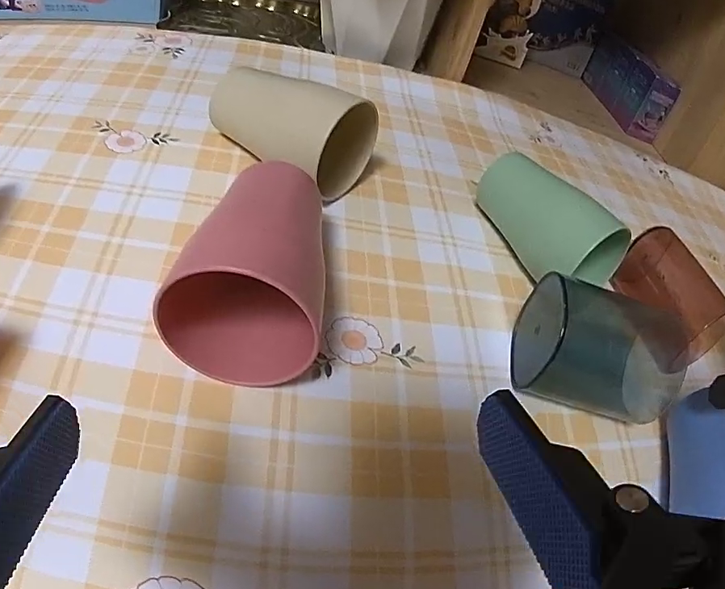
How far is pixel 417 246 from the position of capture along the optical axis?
1.070ft

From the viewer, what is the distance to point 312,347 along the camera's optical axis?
0.21 m

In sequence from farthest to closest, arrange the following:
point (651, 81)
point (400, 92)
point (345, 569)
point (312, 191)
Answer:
point (651, 81), point (400, 92), point (312, 191), point (345, 569)

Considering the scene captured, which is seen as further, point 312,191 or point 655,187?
point 655,187

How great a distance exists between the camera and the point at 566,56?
2.502 ft

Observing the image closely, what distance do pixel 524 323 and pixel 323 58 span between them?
1.171ft

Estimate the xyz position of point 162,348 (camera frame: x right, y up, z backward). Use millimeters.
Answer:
(-96, -27, -226)

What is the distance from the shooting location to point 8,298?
211mm

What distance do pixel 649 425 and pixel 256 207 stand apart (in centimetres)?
28.2

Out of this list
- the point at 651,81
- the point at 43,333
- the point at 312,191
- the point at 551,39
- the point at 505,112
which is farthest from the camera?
the point at 551,39

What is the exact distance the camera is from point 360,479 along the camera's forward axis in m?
0.21

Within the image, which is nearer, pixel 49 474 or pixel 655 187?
pixel 49 474

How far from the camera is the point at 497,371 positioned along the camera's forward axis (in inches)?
10.95

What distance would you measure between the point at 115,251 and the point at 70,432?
18.2 centimetres

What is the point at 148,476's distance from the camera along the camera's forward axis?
0.609 ft

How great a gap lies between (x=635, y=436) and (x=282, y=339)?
231 mm

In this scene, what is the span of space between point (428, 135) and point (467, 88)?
0.13 m

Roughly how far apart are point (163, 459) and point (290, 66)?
398 millimetres

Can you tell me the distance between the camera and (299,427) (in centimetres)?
22.2

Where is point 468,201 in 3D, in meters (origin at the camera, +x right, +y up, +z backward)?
(0.084, 0.071, -0.378)

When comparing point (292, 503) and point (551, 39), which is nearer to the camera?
point (292, 503)

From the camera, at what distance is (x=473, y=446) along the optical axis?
0.24 meters

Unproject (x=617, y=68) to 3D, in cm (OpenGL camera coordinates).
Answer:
(44.7, 36.1, -69.7)
